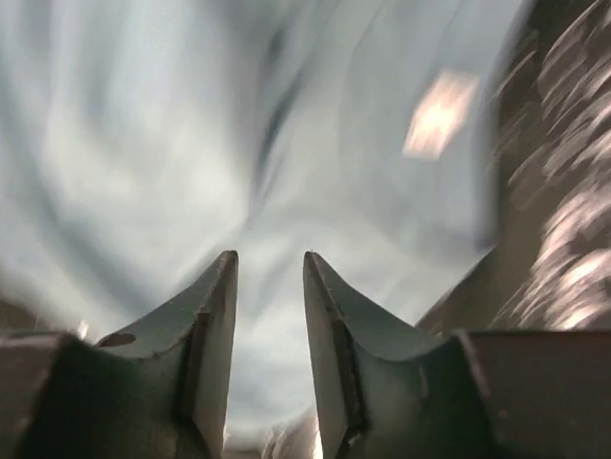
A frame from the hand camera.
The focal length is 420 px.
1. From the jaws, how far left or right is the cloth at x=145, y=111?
3.0 inches left, more or less.
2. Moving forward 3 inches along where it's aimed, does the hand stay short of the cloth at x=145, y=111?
Yes
